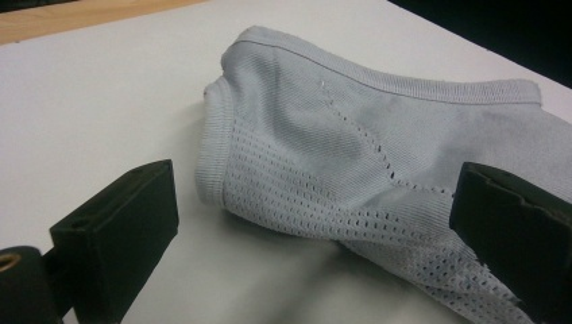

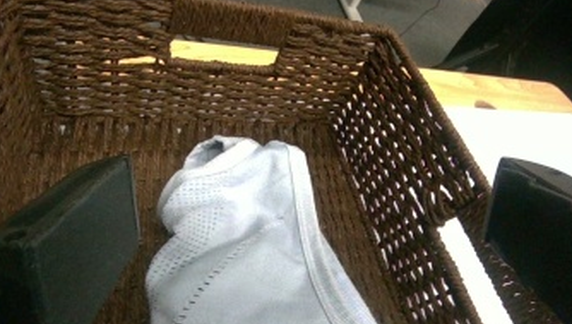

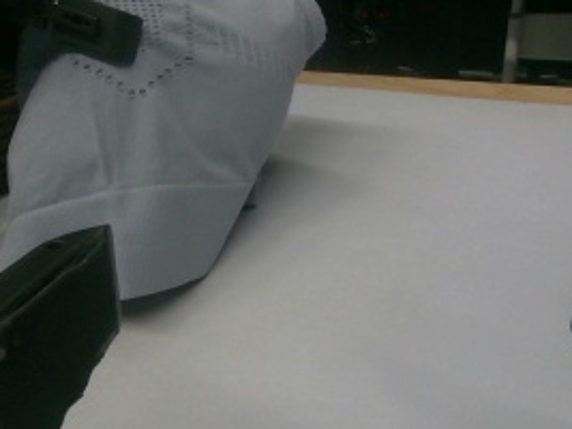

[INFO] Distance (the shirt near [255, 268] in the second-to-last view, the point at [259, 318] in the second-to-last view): 28 mm.
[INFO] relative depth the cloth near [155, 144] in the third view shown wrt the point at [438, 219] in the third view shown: -42 mm.
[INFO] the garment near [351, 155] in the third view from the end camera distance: 150 mm.
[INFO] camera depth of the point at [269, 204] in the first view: 130 mm.
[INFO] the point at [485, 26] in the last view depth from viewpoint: 1607 mm.
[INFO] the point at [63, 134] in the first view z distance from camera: 179 mm.
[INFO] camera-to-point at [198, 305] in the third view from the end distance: 131 mm.
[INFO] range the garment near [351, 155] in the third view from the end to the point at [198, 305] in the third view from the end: 101 mm.
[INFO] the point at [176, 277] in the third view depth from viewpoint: 256 mm.
